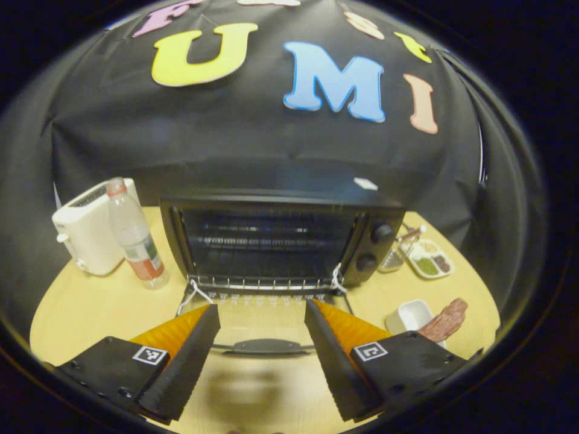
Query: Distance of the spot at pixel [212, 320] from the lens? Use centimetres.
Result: approximately 12 cm
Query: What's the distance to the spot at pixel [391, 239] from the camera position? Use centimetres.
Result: approximately 27 cm
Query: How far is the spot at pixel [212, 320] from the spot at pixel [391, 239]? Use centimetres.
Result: approximately 26 cm
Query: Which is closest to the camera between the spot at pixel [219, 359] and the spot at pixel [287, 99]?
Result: the spot at pixel [219, 359]
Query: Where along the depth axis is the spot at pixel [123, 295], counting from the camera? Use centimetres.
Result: approximately 24 cm
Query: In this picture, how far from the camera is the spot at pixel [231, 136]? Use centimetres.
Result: approximately 48 cm
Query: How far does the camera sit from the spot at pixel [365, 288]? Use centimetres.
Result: approximately 34 cm
